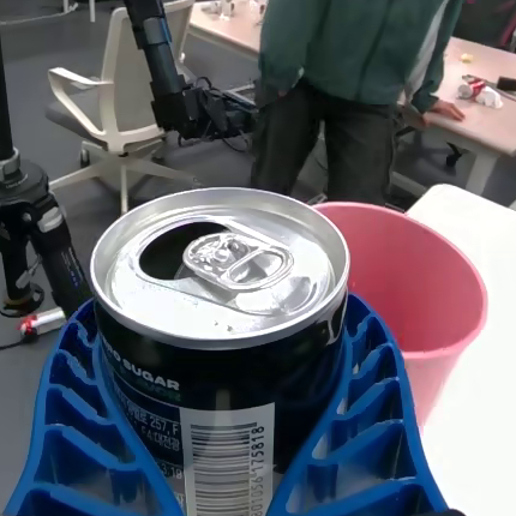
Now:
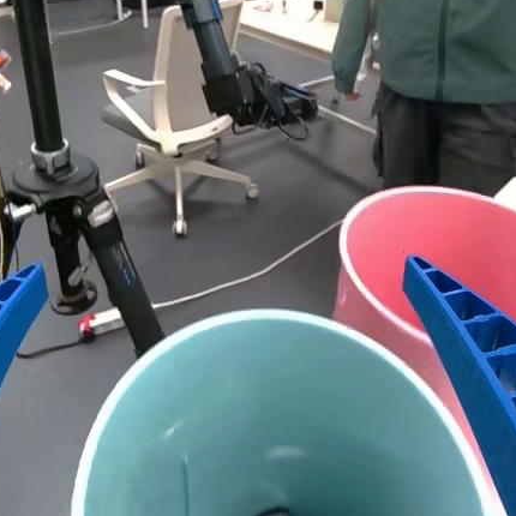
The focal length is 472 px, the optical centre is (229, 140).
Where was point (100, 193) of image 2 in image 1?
[49, 200]
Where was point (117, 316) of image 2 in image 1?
[59, 315]
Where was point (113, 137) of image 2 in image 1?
[57, 133]
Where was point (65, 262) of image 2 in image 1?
[12, 266]
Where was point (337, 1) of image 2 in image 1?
hidden
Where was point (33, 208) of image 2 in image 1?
out of view
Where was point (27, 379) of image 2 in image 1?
out of view
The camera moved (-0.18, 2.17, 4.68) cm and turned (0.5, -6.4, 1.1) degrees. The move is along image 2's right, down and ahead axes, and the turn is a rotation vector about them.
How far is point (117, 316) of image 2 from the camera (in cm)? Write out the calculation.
In image 1: (59, 315)
Lens distortion: small
Without the rotation = (59, 315) rotated by (-0.5, 6.4, -1.1) degrees = (119, 317)
Shift in x = 119 - 117 = 2 px, too small to triangulate
Estimated depth ≈ 152.6 cm
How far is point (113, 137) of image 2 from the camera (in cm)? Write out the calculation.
In image 1: (57, 133)
Lens distortion: small
Without the rotation = (57, 133) rotated by (-0.5, 6.4, -1.1) degrees = (115, 140)
Shift in y = 140 - 137 = 3 px, too small to triangulate
Estimated depth ≈ 279.8 cm
